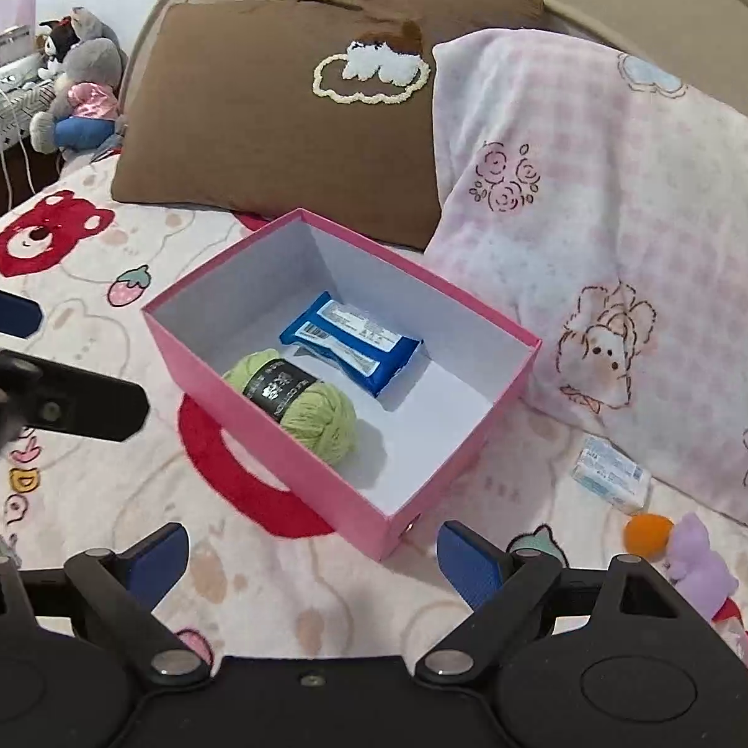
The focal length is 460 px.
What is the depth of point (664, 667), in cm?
4.4
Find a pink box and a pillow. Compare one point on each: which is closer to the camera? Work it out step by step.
Pink box: at (426, 427), depth ≈ 42.7 cm
Pillow: at (229, 124), depth ≈ 53.5 cm
Depths: 42.7 < 53.5
Answer: pink box
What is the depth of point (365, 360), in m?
0.445
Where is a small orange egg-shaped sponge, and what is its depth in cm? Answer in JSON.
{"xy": [647, 531], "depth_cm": 32.1}
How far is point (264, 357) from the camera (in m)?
0.389
